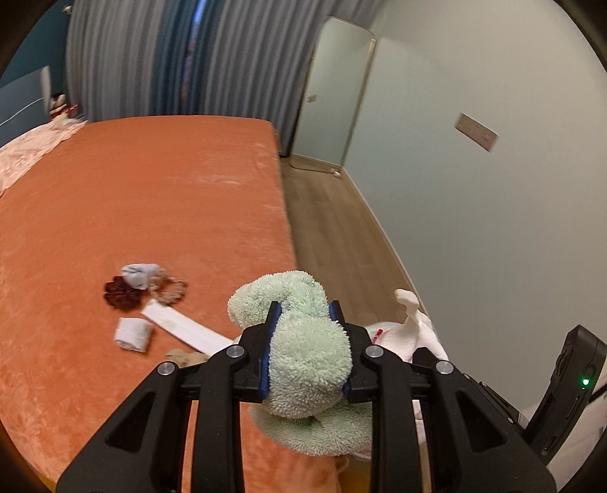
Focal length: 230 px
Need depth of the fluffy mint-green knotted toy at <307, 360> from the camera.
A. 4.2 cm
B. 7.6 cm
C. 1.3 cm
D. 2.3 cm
B
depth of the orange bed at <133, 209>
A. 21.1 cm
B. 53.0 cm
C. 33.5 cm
B
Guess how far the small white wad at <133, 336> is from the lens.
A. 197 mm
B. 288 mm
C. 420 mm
B
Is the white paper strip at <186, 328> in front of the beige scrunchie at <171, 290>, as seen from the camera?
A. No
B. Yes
B
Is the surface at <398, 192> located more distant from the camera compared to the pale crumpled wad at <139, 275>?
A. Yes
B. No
A
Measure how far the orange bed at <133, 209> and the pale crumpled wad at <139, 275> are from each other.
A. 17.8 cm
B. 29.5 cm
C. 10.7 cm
B
